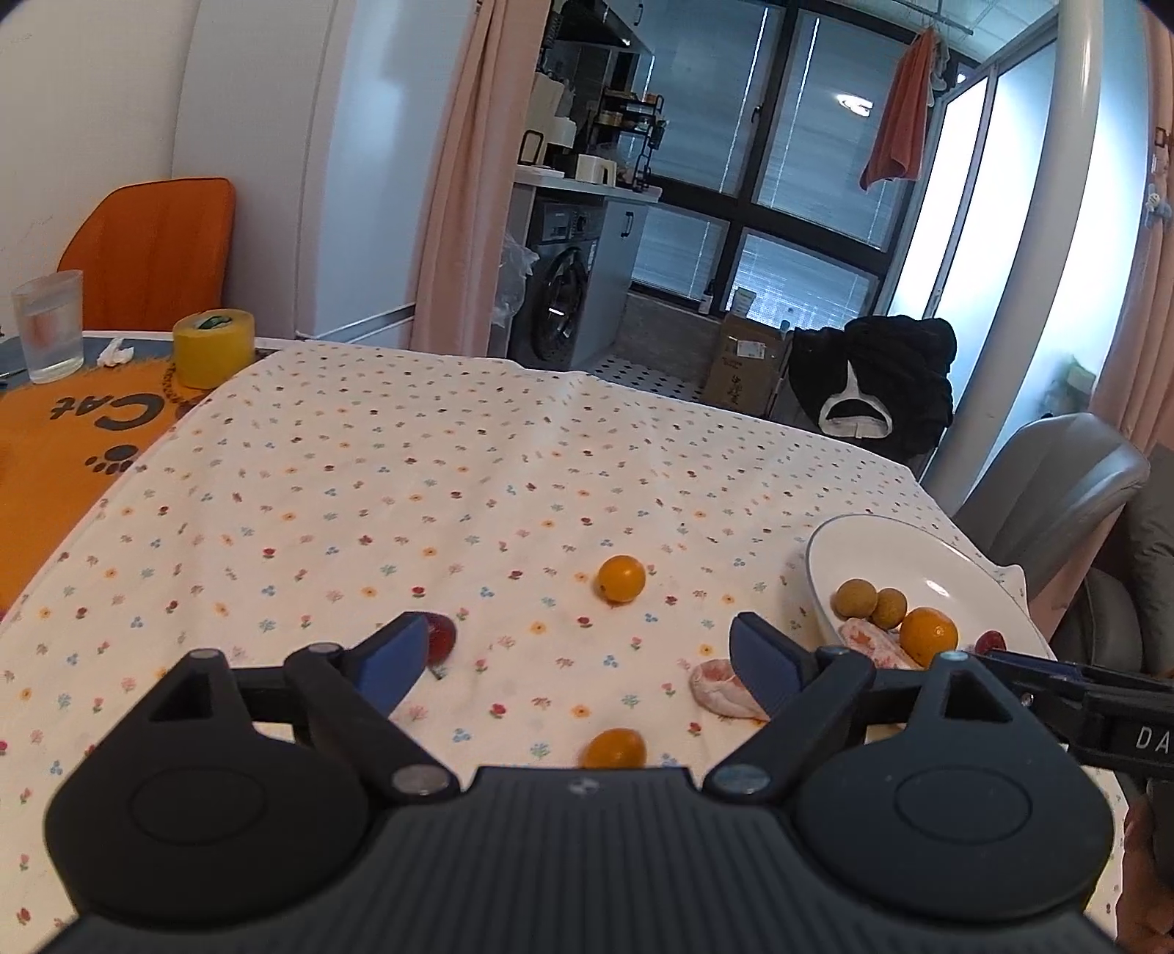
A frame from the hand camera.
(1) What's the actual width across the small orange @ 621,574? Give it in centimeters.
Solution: 2.5 centimeters.
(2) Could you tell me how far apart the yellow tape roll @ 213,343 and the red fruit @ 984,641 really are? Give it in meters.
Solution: 0.635 meters.
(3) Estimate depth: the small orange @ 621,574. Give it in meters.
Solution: 0.286 meters.
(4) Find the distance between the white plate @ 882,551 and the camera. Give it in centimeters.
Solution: 35.0 centimeters.
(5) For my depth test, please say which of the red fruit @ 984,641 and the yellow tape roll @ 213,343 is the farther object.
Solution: The yellow tape roll.
